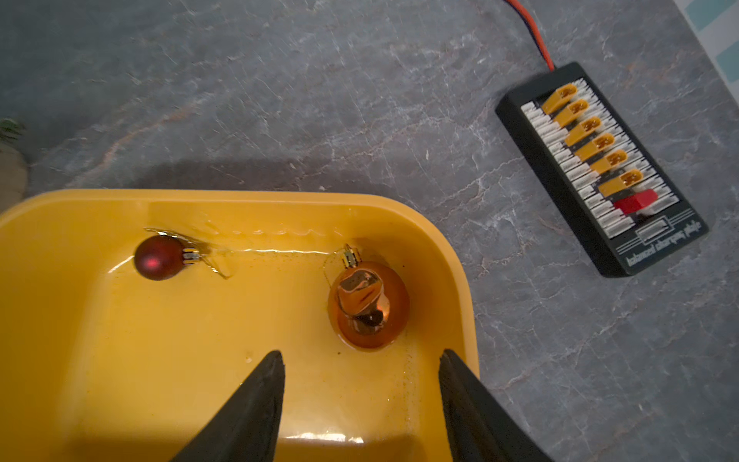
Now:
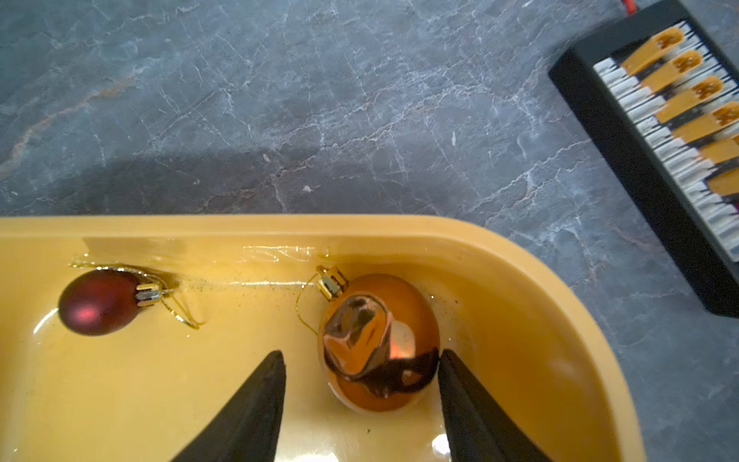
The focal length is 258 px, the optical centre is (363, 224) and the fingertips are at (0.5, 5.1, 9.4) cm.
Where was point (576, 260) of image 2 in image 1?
[512, 240]
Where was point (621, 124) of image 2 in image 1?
[539, 147]
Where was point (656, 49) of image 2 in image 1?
[559, 97]
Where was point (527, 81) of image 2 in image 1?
[480, 115]
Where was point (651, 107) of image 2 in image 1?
[559, 135]
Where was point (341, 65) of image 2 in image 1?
[347, 101]
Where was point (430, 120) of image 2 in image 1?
[411, 141]
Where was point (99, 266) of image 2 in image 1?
[160, 231]
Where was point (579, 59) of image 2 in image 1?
[512, 101]
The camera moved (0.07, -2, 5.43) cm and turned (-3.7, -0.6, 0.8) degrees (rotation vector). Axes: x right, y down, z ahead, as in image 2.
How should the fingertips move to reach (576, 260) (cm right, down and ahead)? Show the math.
In image 1: (512, 240)
Lens distortion: small
Corrected for the turn = (512, 240) rotated by (3.7, 0.6, -0.8) degrees = (515, 221)
Shift in x = 515 - 576 = -61 px
Pixels from centre = 515 - 363 = 152 px
Depth = (focal length * move right - pixels from centre * move ahead) / shift = (258 * 0.07 - 152 * 5.43) / (-61) = (18.06 - 825.36) / (-61) = -807.3 / (-61) = 13.2 cm
Right of the camera = (x - centre x) * depth / focal length = (576 - 363) * 13.2 / 258 = 10.9 cm
Down from the camera = (y - centre y) * depth / focal length = (260 - 224) * 13.2 / 258 = 1.8 cm
Offset = (right, down, depth) - fingertips = (10.9, 1.8, 13.2) - (0.5, 5.1, 9.4) = (10.4, -3.3, 3.8) cm
Between the fingers? no
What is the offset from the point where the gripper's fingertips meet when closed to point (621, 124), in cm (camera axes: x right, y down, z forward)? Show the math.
In image 1: (539, 147)
Lens distortion: small
Corrected for the turn = (539, 147) rotated by (3.7, 0.6, -0.8) degrees = (546, 125)
Shift in x = 546 - 621 = -75 px
Pixels from centre = 546 - 363 = 183 px
Depth = (focal length * move right - pixels from centre * move ahead) / shift = (258 * 0.07 - 183 * 5.43) / (-75) = (18.06 - 993.69) / (-75) = -975.63 / (-75) = 13.0 cm
Right of the camera: about 13.0 cm
Down from the camera: about -4.7 cm
Offset = (right, down, depth) - fingertips = (13.0, -4.7, 13.0) - (0.5, 5.1, 9.4) = (12.5, -9.8, 3.6) cm
Between the fingers? no
